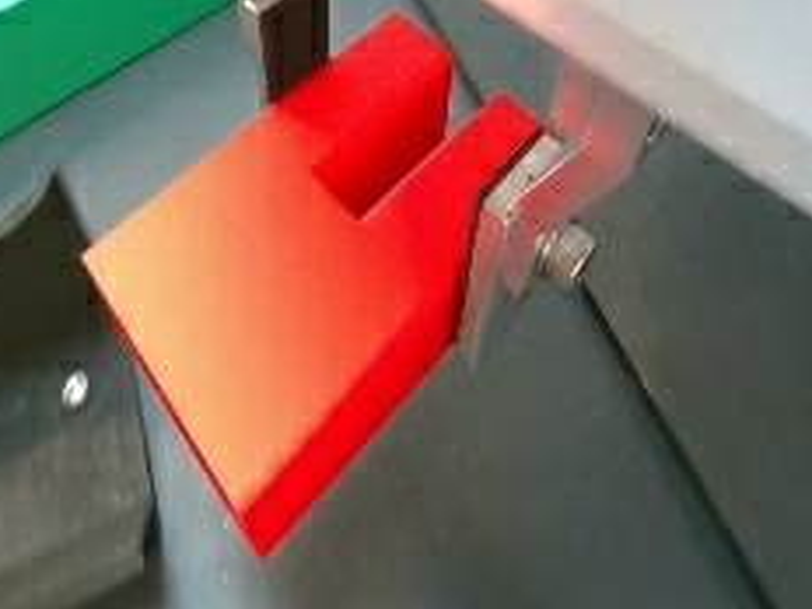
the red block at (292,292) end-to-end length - 0.107 m
